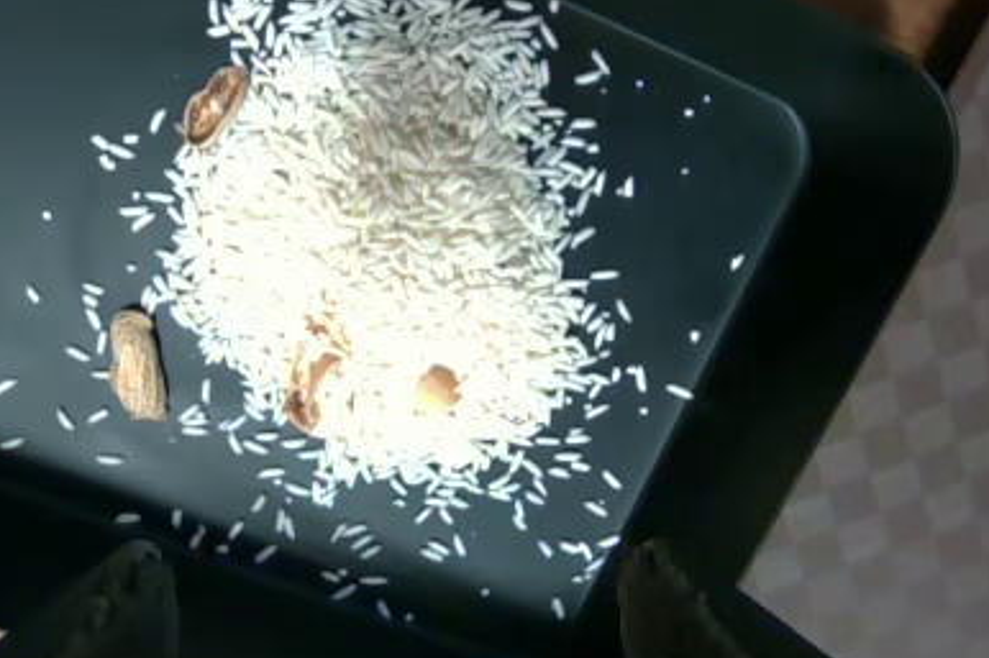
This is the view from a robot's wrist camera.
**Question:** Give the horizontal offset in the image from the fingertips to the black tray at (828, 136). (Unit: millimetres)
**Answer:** For the black tray at (828, 136): 105 millimetres to the right.

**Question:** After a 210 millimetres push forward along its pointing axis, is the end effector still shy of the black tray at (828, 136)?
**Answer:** no

